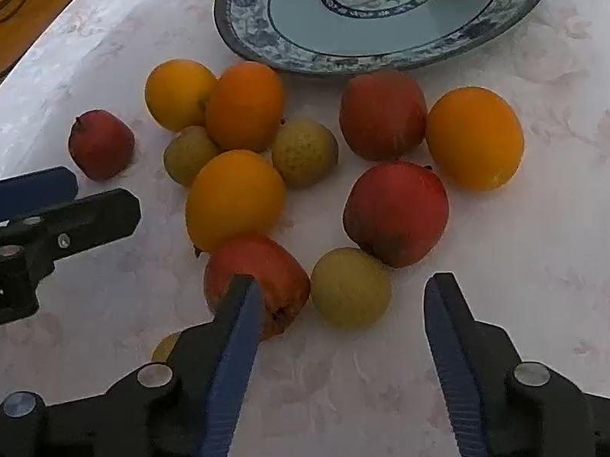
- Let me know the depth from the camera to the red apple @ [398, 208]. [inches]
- 5.2 in
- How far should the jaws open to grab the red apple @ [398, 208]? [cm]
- 3.0 cm
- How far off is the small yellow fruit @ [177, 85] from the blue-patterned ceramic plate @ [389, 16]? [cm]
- 10.2 cm
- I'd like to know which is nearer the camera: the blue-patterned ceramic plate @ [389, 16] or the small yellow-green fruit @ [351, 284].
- The small yellow-green fruit
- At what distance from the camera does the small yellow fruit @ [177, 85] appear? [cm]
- 18.7 cm
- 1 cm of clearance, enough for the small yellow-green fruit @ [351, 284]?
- No
